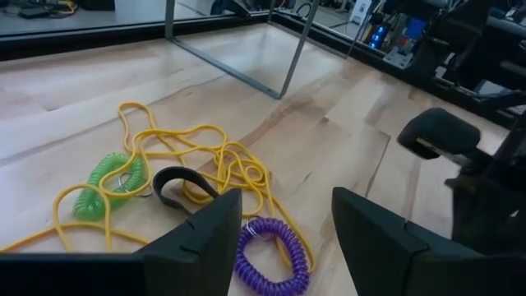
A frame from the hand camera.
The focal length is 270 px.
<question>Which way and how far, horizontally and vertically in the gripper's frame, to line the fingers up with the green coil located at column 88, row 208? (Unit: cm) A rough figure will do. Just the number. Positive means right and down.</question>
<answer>(-12, 3)</answer>
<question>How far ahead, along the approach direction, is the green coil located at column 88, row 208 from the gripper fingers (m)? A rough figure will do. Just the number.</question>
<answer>0.04</answer>
